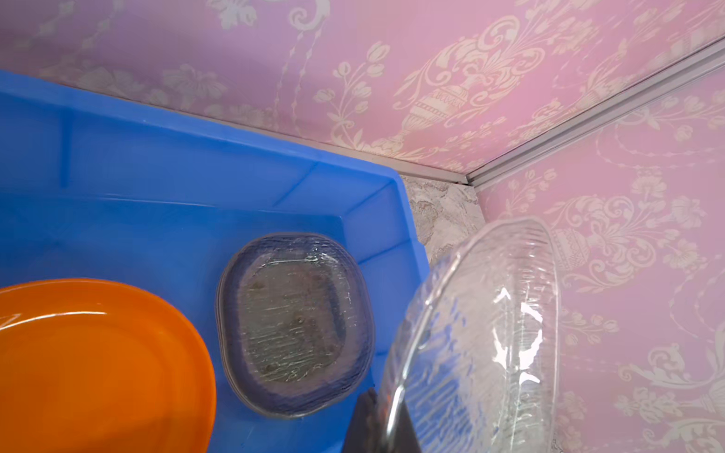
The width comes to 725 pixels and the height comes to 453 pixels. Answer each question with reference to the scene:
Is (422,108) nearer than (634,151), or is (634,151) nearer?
(422,108)

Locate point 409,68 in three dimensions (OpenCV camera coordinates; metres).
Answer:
(0.053, -0.164, 0.347)

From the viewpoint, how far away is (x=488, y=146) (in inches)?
24.00

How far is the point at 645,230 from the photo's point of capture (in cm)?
52.4

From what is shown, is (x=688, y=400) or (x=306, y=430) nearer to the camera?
(x=306, y=430)

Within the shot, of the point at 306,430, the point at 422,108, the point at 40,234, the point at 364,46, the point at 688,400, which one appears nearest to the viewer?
the point at 40,234

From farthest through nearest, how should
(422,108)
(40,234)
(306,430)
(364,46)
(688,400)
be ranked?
(688,400) → (422,108) → (364,46) → (306,430) → (40,234)

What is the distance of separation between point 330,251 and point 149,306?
0.152m

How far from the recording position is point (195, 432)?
0.211 m

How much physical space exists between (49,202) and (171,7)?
0.149 m

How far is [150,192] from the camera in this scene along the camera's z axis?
9.77 inches

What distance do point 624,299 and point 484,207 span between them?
1.038 ft

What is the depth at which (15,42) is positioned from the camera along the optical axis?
9.15 inches

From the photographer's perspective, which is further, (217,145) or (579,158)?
(579,158)

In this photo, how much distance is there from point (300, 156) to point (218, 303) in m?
0.121

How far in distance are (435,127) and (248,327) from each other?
378 mm

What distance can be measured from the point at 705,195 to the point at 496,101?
0.374m

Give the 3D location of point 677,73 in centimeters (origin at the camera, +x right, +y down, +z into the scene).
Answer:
(51.1, -23.1, 47.5)

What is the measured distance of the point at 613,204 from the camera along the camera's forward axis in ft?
1.822

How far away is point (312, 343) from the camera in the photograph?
11.56 inches

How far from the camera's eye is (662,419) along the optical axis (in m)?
0.506

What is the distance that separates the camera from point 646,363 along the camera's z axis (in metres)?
0.523

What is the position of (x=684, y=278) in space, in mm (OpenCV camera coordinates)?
(539, 82, 487)
